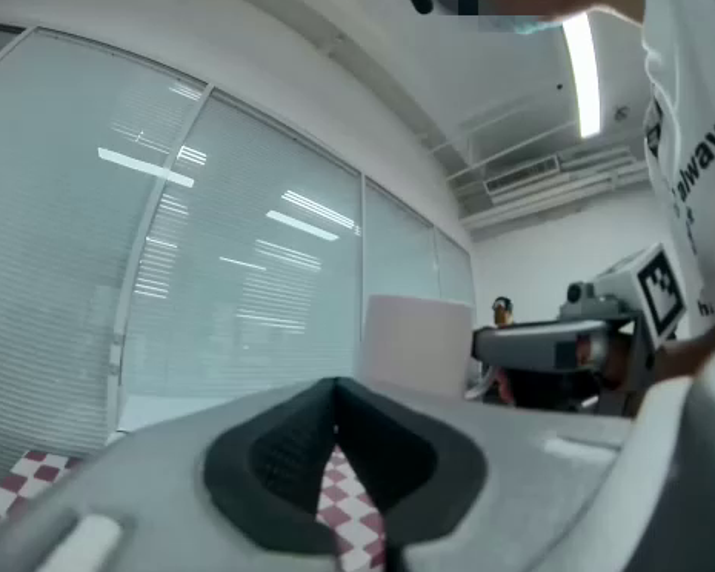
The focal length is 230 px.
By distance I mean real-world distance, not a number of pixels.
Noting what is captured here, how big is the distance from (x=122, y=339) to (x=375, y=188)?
1901 mm

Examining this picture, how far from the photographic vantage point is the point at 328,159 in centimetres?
147.5

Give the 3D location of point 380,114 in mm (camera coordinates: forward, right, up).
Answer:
(2143, 304, 1834)

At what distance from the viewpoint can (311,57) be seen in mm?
1489

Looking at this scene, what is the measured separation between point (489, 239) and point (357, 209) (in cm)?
287.6

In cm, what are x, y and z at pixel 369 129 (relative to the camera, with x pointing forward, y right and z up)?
(191.5, 15.5, 145.5)

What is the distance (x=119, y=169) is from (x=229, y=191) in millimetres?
496

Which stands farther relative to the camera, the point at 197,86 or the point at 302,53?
the point at 302,53

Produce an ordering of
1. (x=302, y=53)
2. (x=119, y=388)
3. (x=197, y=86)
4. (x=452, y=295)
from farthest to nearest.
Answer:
(x=452, y=295), (x=302, y=53), (x=197, y=86), (x=119, y=388)

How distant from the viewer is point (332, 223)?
1.402 metres

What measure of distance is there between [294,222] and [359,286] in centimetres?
58.1

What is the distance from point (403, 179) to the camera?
7.250 ft

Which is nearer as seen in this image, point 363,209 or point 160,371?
point 160,371

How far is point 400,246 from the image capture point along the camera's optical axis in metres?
1.960

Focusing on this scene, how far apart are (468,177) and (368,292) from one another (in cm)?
291.5

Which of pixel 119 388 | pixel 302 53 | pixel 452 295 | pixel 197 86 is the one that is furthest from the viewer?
pixel 452 295

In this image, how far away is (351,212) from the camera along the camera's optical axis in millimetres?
1550

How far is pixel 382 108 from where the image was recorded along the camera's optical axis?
87.05 inches

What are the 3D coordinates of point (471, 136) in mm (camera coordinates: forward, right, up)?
(2520, 1505, 1852)

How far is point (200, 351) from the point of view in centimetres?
75.3

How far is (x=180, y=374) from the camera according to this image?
682 mm

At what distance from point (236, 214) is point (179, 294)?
44.6cm

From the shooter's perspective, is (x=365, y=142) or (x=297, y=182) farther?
(x=365, y=142)
